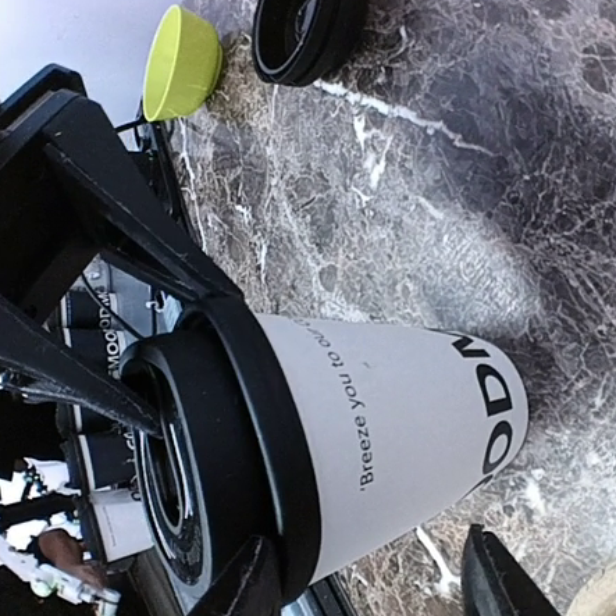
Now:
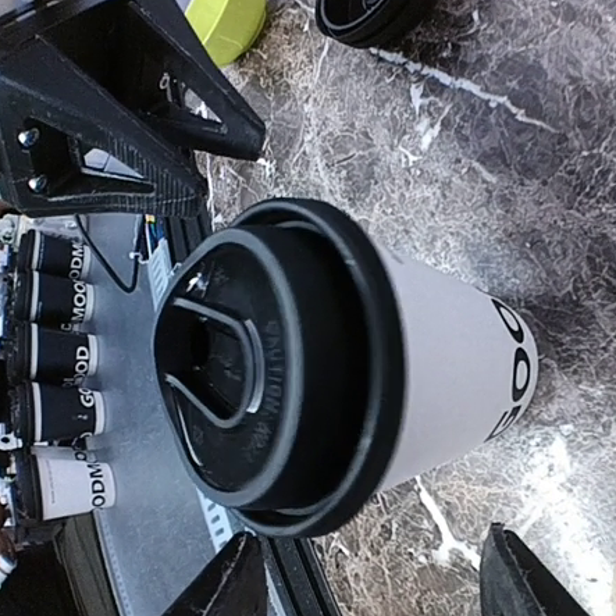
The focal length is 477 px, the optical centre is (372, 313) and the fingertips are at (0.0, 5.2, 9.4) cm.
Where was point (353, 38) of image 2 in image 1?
[288, 80]
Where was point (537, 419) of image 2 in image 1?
[510, 464]
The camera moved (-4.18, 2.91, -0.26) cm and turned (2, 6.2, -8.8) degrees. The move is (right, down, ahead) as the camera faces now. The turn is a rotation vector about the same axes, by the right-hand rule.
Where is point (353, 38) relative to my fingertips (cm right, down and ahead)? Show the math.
Same point in image 1: (288, 80)
Lens distortion: large, but it mostly cancels out here
Corrected for the turn = (288, 80) rotated by (-2, -6.2, 8.8) degrees = (272, 82)
Parallax in x = 272 - 353 = -81 px
Pixels from centre = 272 - 372 = -100 px
Depth = (focal length · move right - pixels from centre · move ahead) / parallax = (477 · (-4.18) - (-100) · (-0.26)) / (-81) = (-1993.86 - 26) / (-81) = -2019.86 / (-81) = 24.9 cm
Right of the camera ≈ -1.1 cm
Down from the camera ≈ -16.2 cm
From the fingertips = (right, down, depth) - fingertips = (-1.1, -16.2, 24.9) - (0.0, 5.2, 9.4) = (-1.1, -21.4, 15.5) cm
Between the fingers? no
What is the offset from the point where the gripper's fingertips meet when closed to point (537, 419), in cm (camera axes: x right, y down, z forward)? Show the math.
Same point in image 1: (510, 464)
Lens distortion: large, but it mostly cancels out here
Corrected for the turn = (510, 464) rotated by (-2, -6.2, 8.8) degrees = (432, 494)
Parallax in x = 432 - 537 = -105 px
Pixels from centre = 432 - 372 = 60 px
Depth = (focal length · move right - pixels from centre · move ahead) / parallax = (477 · (-4.18) - 60 · (-0.26)) / (-105) = (-1993.86 - (-15.6)) / (-105) = -1978.26 / (-105) = 18.8 cm
Right of the camera ≈ 6.9 cm
Down from the camera ≈ 4.4 cm
From the fingertips = (right, down, depth) - fingertips = (6.9, 4.4, 18.8) - (0.0, 5.2, 9.4) = (6.9, -0.8, 9.4) cm
Between the fingers? no
